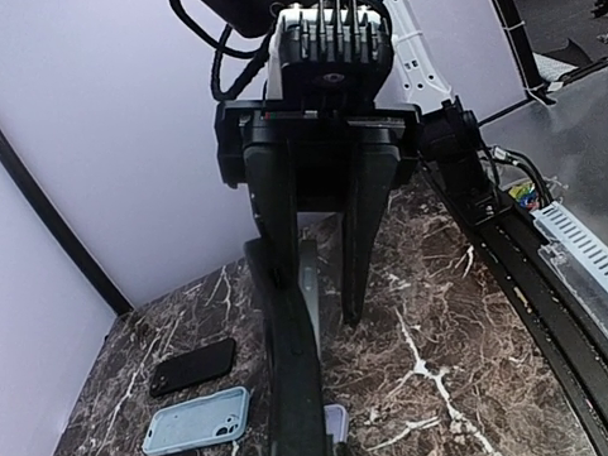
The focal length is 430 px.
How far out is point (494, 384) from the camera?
1.131ft

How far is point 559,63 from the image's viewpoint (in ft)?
8.79

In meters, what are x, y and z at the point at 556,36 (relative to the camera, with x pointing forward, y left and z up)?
(3.153, -2.258, 1.700)

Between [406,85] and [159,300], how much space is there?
0.63 m

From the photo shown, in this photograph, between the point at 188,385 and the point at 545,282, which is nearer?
the point at 545,282

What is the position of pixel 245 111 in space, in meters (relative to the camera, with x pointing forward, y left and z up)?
(0.198, 0.027, 0.055)

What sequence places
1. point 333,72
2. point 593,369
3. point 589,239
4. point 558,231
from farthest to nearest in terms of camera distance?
point 558,231
point 589,239
point 593,369
point 333,72

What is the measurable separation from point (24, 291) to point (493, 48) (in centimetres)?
100.9

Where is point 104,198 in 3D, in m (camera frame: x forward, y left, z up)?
(0.853, 0.423, 0.062)

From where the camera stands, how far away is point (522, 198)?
0.53m

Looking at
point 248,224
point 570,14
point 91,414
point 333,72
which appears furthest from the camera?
point 570,14

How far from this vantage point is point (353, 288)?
18.6 centimetres

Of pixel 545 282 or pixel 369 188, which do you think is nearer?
pixel 369 188

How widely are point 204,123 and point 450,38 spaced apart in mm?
487

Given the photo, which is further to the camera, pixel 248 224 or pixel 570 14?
pixel 570 14

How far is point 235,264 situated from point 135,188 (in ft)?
0.86

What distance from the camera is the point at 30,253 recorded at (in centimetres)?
76.9

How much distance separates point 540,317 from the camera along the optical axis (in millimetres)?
380

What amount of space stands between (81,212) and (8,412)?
0.46 metres

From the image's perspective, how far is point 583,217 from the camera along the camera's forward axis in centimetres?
44.3

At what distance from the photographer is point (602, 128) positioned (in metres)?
0.56

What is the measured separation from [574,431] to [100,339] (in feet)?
2.92

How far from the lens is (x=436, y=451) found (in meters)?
0.32
